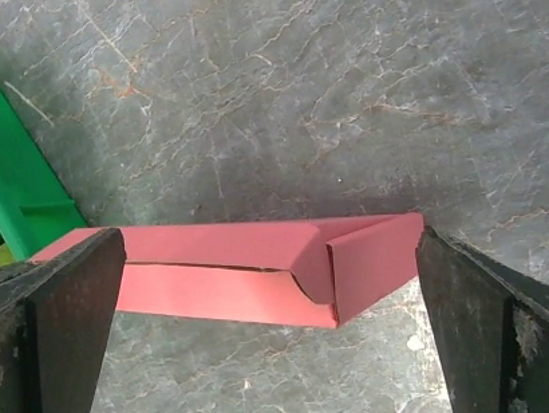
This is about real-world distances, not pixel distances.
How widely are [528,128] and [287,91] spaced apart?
0.109 m

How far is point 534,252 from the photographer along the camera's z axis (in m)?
0.198

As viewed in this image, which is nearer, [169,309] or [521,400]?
[521,400]

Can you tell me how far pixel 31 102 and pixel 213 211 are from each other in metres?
0.182

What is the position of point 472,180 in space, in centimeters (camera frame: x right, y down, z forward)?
(7.9, -1.1, 20.8)

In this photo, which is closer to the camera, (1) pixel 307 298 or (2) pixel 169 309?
(1) pixel 307 298

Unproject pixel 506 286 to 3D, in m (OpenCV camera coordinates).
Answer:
(0.045, 0.015, 0.101)

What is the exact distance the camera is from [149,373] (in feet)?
1.056

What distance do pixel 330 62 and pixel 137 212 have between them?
0.496 feet

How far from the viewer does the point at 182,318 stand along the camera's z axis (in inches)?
11.93

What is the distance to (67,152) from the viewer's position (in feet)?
1.151

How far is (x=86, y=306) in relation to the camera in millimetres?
124

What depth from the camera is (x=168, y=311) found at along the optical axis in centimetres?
19.5

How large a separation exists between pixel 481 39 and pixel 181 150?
166 mm

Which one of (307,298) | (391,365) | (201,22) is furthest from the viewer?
(201,22)

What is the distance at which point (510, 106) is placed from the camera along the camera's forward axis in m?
0.198

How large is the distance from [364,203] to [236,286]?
0.089m

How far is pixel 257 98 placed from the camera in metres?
0.262

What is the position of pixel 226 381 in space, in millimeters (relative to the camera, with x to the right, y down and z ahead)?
(-26, 94, 288)

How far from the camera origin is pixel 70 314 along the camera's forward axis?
11.4 cm

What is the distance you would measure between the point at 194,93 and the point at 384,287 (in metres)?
0.156

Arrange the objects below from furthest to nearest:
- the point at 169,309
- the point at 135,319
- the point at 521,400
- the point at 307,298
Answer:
the point at 135,319, the point at 169,309, the point at 307,298, the point at 521,400

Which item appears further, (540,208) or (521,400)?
(540,208)
